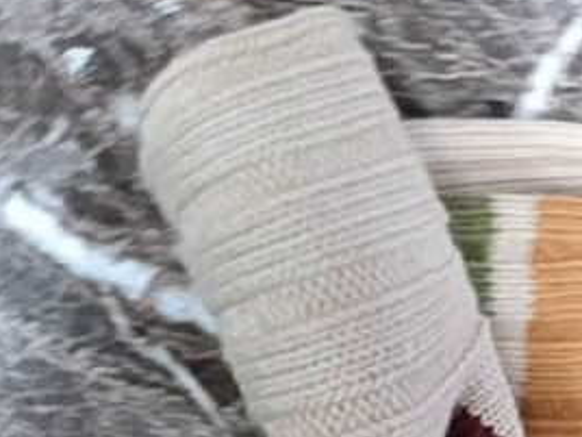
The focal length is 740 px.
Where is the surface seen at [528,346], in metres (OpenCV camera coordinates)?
(0.034, 0.019, 0.104)

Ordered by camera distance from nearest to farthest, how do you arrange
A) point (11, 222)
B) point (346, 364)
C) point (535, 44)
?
point (346, 364) < point (11, 222) < point (535, 44)

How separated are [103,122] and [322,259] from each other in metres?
0.05

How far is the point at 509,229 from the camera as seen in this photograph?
0.10m

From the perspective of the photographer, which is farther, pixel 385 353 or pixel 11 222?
pixel 11 222

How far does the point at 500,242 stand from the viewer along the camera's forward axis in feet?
0.34

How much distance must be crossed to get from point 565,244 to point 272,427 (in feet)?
0.18

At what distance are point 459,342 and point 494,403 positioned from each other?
12mm

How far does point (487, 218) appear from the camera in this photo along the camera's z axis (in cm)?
10.5

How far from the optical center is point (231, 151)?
79 millimetres

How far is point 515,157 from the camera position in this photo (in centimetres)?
11.3

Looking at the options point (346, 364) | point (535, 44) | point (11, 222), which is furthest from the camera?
point (535, 44)

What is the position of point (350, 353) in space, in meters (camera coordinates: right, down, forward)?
(0.006, 0.014, 0.077)

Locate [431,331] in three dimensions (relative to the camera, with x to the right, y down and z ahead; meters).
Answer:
(0.016, 0.013, 0.082)

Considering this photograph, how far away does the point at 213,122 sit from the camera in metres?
0.08

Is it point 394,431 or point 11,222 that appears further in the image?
point 11,222

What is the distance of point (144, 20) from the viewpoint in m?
0.11

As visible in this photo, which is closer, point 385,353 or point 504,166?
point 385,353

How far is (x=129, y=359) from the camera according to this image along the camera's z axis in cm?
10.6

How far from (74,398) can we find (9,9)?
0.193 ft

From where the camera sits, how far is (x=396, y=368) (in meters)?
0.08

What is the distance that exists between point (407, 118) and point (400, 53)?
11 mm
